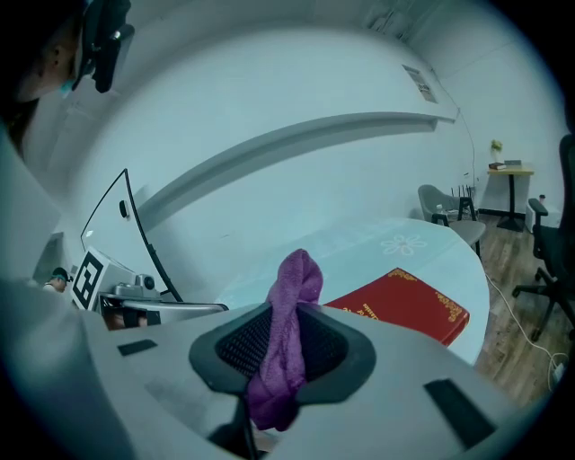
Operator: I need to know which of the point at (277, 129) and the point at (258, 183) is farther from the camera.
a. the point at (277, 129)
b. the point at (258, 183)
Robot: b.
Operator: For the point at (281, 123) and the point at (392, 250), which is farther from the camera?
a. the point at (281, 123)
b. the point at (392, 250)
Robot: a.
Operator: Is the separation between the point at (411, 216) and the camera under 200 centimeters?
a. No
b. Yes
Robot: b.
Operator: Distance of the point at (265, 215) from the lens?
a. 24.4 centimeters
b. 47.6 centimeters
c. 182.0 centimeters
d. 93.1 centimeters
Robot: d.
